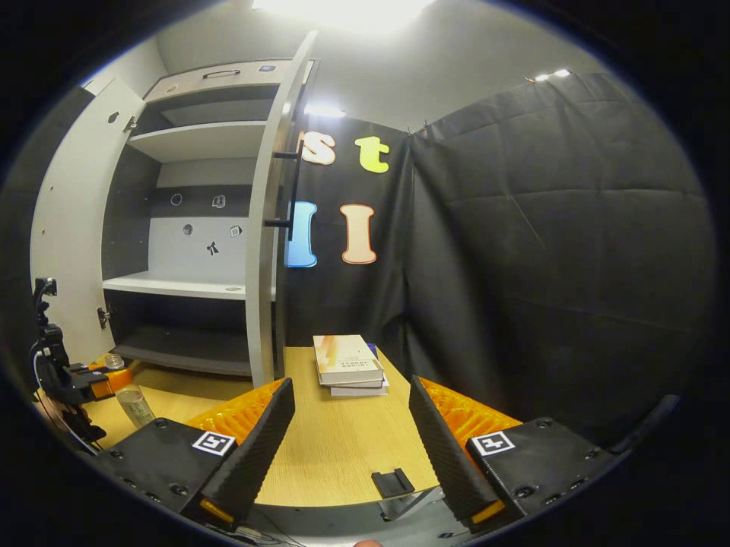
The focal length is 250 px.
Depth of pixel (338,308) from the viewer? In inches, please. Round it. Somewhere near 42 inches.
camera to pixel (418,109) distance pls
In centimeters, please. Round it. Estimated at 124 centimeters.
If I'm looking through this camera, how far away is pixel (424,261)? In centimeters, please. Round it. The depth is 109 centimeters.
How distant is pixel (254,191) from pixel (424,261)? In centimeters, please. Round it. About 95 centimeters apart.
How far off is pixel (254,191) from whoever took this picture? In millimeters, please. I'd estimate 225 millimeters.
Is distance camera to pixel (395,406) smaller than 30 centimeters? no
